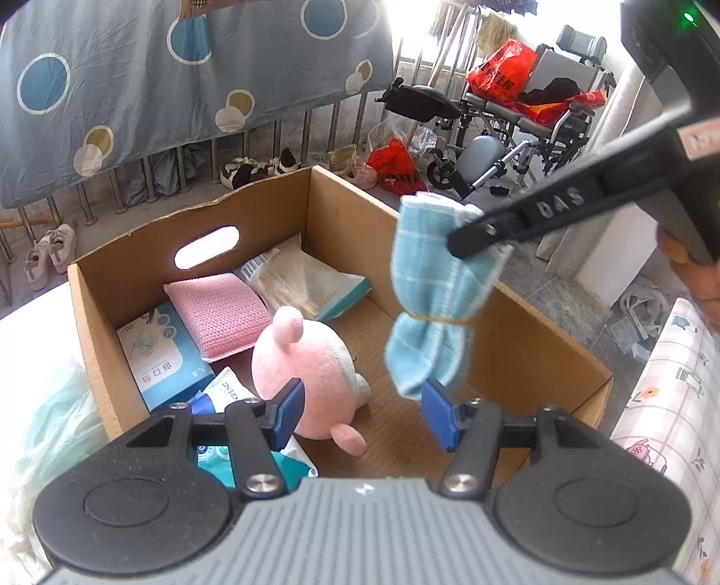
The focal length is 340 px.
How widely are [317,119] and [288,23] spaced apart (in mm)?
525

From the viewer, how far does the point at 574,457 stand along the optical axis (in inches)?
2.40

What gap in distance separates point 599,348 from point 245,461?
1.339 m

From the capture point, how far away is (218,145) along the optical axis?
1.199 meters

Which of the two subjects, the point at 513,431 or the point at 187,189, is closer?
the point at 513,431

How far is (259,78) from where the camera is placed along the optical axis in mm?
1032

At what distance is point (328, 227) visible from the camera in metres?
0.380

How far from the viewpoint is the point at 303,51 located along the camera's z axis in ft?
3.405

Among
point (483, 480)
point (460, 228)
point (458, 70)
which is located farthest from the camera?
point (458, 70)

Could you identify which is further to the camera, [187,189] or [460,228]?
[187,189]

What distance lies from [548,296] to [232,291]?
121.8 cm

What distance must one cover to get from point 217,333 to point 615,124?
136.4cm

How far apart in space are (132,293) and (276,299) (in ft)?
0.499

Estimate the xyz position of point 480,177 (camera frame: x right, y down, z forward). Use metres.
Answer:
(0.397, -0.443, 1.038)

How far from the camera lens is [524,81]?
106.8 centimetres

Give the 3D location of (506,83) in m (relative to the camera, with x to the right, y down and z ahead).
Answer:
(0.590, -0.926, 1.071)

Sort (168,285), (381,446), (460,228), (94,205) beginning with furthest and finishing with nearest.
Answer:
(94,205) → (168,285) → (381,446) → (460,228)

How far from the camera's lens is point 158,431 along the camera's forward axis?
0.078 m

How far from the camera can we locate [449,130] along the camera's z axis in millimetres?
1372

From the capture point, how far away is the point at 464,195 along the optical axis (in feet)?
3.350

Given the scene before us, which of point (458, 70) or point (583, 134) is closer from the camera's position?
point (583, 134)

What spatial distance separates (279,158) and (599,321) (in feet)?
4.881

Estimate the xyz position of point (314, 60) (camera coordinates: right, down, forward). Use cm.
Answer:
(-20.5, -101.7, 109.7)
